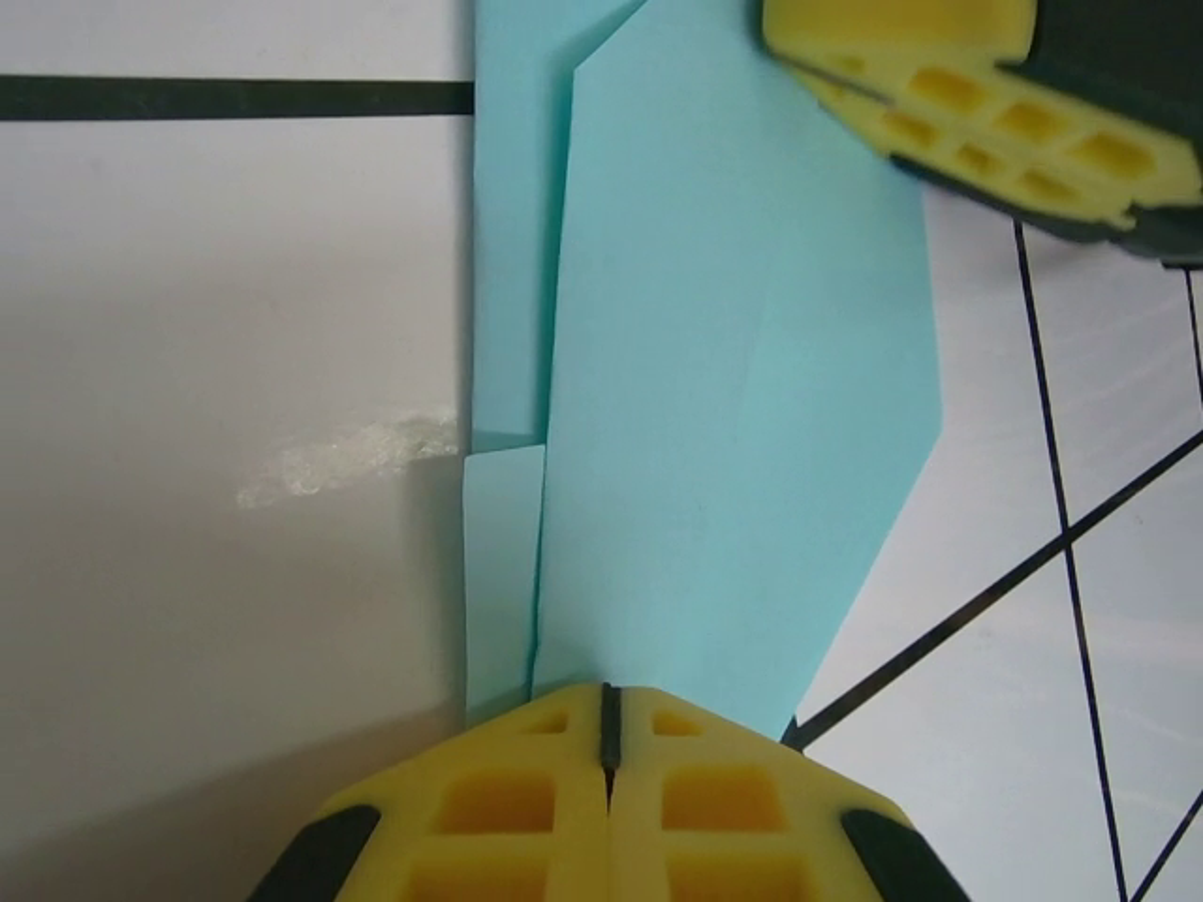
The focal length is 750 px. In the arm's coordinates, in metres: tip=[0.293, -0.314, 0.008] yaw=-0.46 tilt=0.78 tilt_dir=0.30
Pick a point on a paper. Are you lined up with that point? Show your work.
Paper: at (734, 376)
Going straight down, the gripper lands at: (590, 718)
Offset right in the image ≈ 0.026 m
Offset up in the image ≈ 0.047 m
Image right, in the arm's axes = (cos(yaw), sin(yaw)) = (cos(-0.46), sin(-0.46)) = (0.896, -0.444)
Image up, in the arm's axes = (-sin(yaw), cos(yaw)) = (0.444, 0.896)
Move = offset right * image right + offset up * image up = 0.026 * (0.896, -0.444) + 0.047 * (0.444, 0.896) = (0.044, 0.031) m
Goal = tip + move = (0.293, -0.314) + (0.044, 0.031) = (0.337, -0.283) m
Length of the move = sqrt(0.044^2 + 0.031^2) = 0.054 m
Lined up (within 0.02 m)? 0.054 >= 0.02, so no
